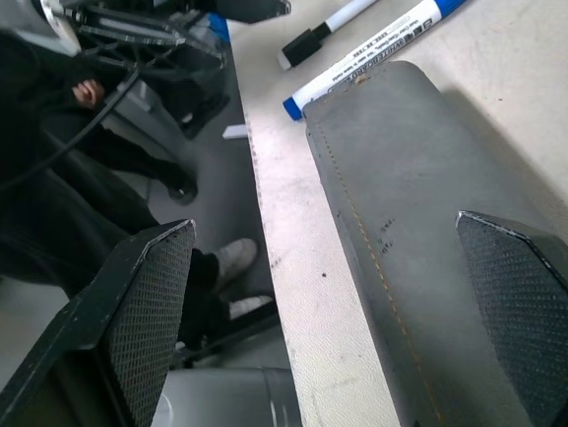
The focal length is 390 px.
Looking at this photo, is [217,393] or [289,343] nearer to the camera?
[289,343]

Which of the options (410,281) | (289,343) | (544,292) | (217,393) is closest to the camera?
(544,292)

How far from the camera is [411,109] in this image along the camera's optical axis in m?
0.148

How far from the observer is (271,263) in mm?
185

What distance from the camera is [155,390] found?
7.4cm

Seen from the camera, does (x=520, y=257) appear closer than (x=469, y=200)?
Yes

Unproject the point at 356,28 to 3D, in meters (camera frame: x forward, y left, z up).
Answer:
(0.249, -0.048, 0.120)

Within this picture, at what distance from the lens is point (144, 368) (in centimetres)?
7.0

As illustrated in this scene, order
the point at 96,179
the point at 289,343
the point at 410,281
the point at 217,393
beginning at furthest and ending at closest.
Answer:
the point at 96,179 → the point at 217,393 → the point at 289,343 → the point at 410,281

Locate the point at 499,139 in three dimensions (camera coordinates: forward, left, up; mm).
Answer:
(152, -87, 30)

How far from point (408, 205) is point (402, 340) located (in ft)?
0.143

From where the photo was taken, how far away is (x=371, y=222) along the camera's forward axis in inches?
5.11

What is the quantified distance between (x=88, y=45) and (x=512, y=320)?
20.4cm

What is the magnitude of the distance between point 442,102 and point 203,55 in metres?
0.101

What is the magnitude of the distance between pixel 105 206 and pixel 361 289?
84.6 centimetres

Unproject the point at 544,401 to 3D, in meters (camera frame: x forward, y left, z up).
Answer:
(0.068, -0.046, -0.033)

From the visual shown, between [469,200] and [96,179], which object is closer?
[469,200]

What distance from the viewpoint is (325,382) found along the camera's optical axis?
5.61 inches

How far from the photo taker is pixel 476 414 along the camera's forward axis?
0.283 ft

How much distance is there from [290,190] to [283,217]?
1.6cm

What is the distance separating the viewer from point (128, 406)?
0.064 metres

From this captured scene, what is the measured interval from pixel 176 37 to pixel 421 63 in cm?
12.2

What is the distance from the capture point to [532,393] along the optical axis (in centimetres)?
7.2
